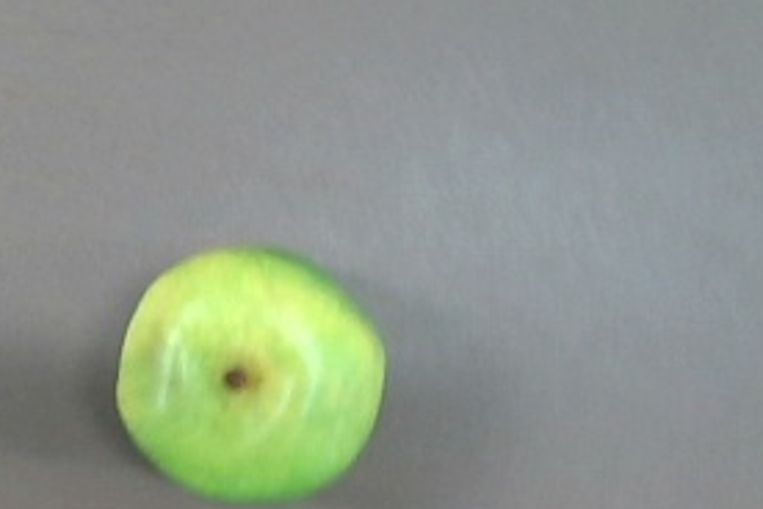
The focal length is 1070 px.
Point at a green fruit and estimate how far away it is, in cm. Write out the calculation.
Position in the image: (255, 363)
Edges: (121, 353), (380, 396)
Size in the image = sqrt((380 - 121)^2 + (396 - 353)^2) = 263 px
Physical size ≈ 7.4 cm
Distance = focal length * physical size / size in the image = 1070 * 7.4 / 263 = 30.1 cm
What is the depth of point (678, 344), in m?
0.34
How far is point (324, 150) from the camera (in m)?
0.35
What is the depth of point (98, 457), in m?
0.37
